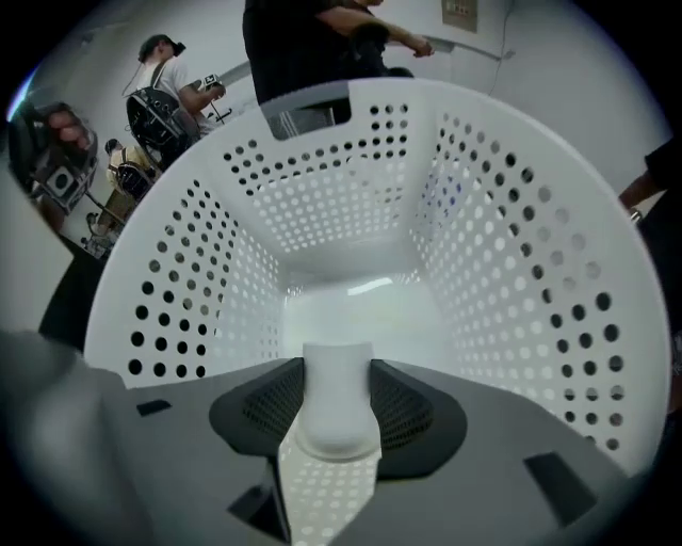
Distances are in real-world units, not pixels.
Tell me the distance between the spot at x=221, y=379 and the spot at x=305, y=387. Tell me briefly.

The distance is about 5.9 centimeters.

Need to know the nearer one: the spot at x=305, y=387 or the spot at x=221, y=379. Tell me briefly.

the spot at x=221, y=379

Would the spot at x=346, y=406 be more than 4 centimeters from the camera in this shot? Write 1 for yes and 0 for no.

1

